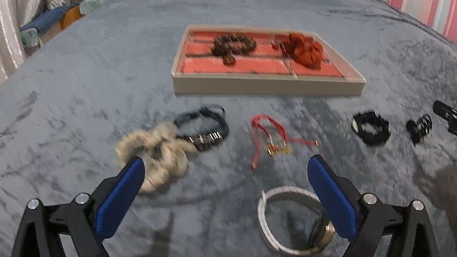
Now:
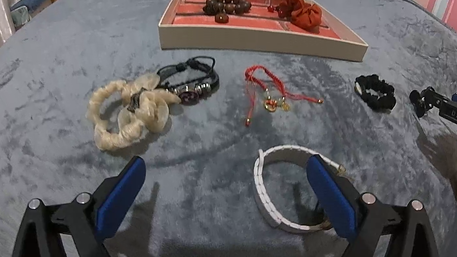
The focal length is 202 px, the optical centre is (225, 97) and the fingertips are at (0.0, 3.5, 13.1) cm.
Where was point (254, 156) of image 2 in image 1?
[258, 196]
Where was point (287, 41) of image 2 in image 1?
[290, 85]
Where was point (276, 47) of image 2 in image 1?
[279, 91]
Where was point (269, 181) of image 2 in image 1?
[270, 216]
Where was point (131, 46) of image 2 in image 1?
[147, 90]
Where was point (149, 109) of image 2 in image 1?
[171, 159]
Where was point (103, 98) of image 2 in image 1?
[128, 148]
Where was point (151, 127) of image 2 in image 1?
[172, 173]
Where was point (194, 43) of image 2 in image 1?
[205, 90]
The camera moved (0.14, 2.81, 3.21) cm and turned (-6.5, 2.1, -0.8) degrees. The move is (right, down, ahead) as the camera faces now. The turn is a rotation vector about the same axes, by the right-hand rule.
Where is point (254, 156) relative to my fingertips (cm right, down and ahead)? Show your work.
In image 1: (258, 196)
Lens distortion: too large to triangulate
Estimated depth ≈ 15.6 cm
Right of the camera ≈ 2.4 cm
Down from the camera ≈ 4.7 cm
Offset = (right, down, depth) − fingertips = (2.4, 4.7, 15.6) − (0.0, 3.5, 13.1) = (2.4, 1.2, 2.5) cm
If I closed now, would that point be between the fingertips? no
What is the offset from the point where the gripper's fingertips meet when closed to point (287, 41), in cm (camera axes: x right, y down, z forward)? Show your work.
In image 1: (290, 85)
Lens distortion: too large to triangulate
Estimated depth ≈ 26.0 cm
Right of the camera ≈ 8.6 cm
Down from the camera ≈ -7.8 cm
Offset = (right, down, depth) − fingertips = (8.6, -7.8, 26.0) − (0.0, 3.5, 13.1) = (8.6, -11.3, 12.9) cm
If I closed now, would that point be between the fingertips? no
